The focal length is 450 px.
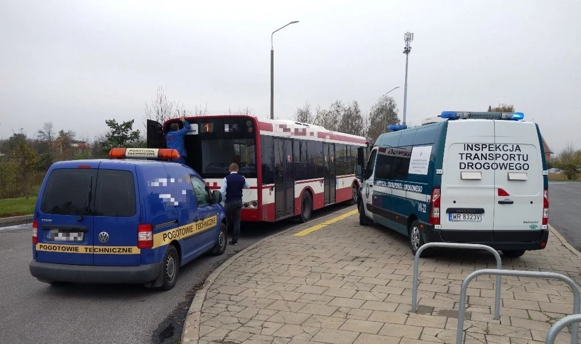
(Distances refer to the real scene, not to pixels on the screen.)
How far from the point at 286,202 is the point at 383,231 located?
2.59 metres

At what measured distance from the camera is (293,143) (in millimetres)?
12172

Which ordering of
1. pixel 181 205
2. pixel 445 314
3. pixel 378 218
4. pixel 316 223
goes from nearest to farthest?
pixel 445 314 → pixel 181 205 → pixel 378 218 → pixel 316 223

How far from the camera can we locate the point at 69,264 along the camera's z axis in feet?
19.1

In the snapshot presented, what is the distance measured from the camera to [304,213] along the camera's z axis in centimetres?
1311

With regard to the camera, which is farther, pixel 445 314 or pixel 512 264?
pixel 512 264

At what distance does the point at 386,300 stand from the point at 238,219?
15.8 feet

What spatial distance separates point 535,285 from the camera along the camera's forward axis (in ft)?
20.6

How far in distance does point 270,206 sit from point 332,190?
483 centimetres

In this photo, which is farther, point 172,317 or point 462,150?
point 462,150

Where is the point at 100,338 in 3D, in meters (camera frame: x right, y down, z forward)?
(-1.98, 1.73, 4.67)

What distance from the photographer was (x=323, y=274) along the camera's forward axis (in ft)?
22.6

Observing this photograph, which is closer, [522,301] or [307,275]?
[522,301]

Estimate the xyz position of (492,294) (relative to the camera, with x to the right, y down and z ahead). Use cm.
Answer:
(263, 160, 586)

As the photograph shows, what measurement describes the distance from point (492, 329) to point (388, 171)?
5553 millimetres

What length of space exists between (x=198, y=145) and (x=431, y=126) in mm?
5546

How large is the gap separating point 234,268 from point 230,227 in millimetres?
4414

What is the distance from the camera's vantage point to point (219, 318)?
5.10 metres

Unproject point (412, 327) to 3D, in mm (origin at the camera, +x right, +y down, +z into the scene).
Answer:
(1266, 1614, 4668)

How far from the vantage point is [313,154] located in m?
13.5

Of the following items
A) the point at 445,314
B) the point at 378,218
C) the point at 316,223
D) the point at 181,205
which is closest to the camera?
the point at 445,314

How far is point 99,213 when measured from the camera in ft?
19.0

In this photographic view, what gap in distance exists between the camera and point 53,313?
5445 millimetres
